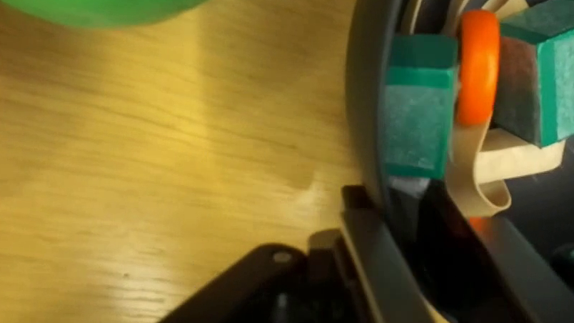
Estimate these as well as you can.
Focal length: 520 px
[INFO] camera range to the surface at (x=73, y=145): 16.6cm.
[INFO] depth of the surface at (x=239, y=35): 16.9cm.
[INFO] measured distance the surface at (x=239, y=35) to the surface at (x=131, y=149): 5.1cm.
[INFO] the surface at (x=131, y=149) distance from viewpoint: 17.1cm.
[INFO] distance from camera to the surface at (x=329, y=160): 19.3cm.
